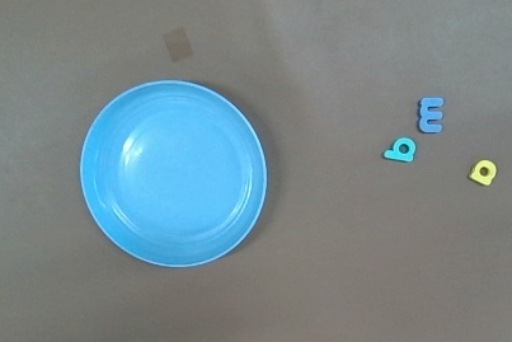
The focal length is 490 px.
Operator: Width of the blue plate please. Round it.
Robot: About 20 cm
Operator: What is the depth value of the blue plate? Round it.
Robot: About 54 cm
